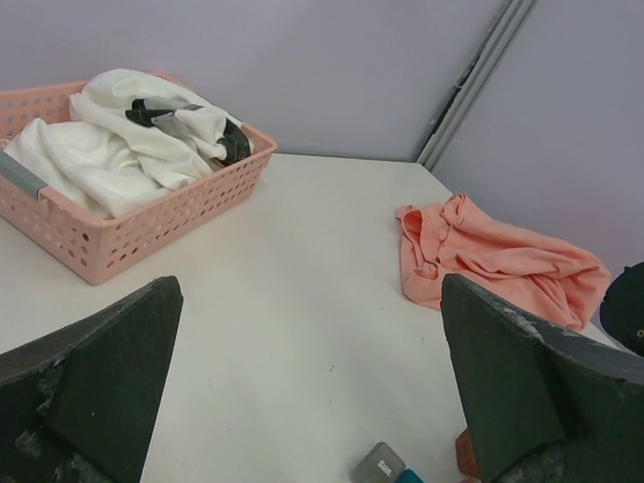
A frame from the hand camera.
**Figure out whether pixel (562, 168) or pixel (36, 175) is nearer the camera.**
Pixel (36, 175)

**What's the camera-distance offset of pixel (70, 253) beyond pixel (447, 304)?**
~25.5 centimetres

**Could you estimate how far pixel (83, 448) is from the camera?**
~8.6 centimetres

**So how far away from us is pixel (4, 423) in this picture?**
~6.4 centimetres

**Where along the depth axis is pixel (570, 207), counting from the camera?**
~79.3 centimetres

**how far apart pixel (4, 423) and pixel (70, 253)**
~37.8 centimetres

